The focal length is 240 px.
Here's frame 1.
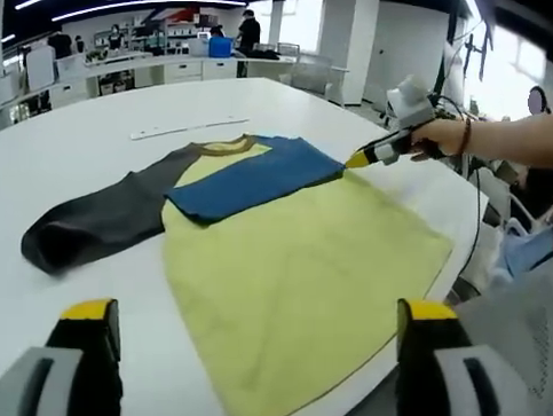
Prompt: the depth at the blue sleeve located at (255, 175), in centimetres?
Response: 37.3 cm.

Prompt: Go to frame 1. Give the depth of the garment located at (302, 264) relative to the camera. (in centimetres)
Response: 25.6 cm.

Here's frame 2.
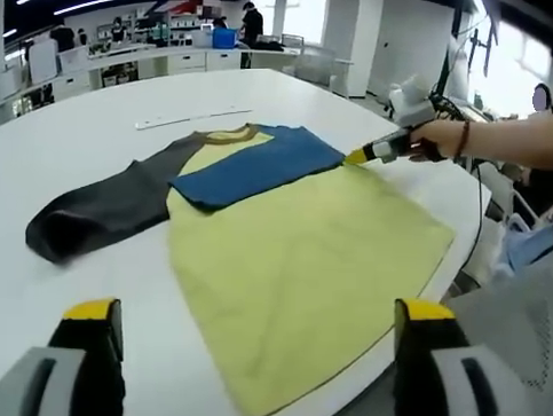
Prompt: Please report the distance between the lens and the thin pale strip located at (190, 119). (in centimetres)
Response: 50.2 cm.

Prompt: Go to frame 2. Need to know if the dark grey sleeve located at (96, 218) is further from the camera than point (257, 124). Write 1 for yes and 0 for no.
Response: 0

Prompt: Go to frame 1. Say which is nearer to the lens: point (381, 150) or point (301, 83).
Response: Point (381, 150).

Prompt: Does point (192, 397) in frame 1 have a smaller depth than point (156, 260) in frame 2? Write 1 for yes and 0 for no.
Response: 1

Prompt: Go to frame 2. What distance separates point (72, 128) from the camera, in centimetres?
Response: 42.9 cm.

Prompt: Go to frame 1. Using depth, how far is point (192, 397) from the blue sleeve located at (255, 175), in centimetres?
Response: 30.9 cm.

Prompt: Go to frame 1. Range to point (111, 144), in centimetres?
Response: 41.3 cm.

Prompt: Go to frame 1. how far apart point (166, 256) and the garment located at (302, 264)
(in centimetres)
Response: 14.7 cm.

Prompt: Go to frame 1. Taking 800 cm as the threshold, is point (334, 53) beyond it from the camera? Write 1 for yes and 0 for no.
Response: 0

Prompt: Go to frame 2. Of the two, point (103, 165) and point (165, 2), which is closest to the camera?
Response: Point (103, 165).

